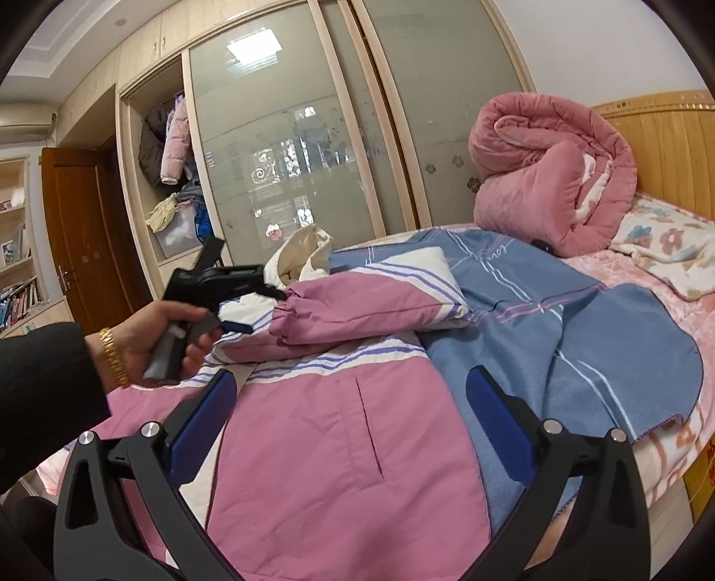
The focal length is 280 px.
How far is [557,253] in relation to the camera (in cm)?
52.7

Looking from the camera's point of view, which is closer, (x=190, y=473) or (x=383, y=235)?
(x=190, y=473)

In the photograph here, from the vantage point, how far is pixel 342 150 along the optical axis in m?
1.129

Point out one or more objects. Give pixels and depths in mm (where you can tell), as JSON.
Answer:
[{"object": "rolled pink quilt", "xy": [550, 179], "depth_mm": 550}, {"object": "floral cover", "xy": [670, 250]}, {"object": "wooden headboard", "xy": [662, 143]}, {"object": "folded sleeve", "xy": [367, 309], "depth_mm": 373}, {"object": "blue blanket", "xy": [559, 340], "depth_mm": 255}]

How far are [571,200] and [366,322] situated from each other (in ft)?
2.090

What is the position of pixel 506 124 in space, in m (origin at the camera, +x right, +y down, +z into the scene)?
(0.474, -0.521, 0.643)

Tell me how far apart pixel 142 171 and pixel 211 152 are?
25.08 inches

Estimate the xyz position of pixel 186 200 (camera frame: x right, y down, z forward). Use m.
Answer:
(-0.918, -0.501, 1.256)

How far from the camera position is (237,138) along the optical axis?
109.8cm

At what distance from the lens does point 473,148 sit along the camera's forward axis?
2.703 feet

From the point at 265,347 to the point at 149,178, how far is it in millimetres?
1681

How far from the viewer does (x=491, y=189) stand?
810 millimetres

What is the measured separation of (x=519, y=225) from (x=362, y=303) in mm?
551

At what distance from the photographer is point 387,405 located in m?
0.250

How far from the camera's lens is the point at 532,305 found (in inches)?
14.13

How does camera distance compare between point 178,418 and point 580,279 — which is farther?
point 580,279

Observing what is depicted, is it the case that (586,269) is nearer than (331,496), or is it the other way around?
(331,496)

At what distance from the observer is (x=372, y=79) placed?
1023mm
